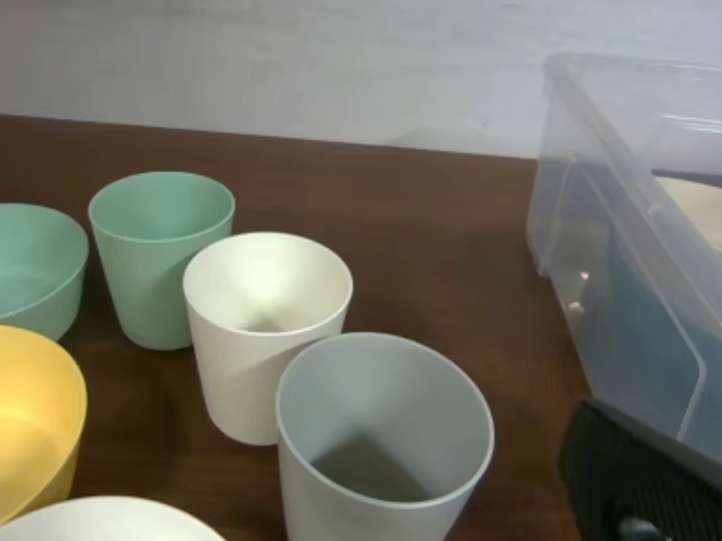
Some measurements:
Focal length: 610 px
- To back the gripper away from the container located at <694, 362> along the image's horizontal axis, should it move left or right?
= left
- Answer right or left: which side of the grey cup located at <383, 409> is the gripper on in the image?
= left
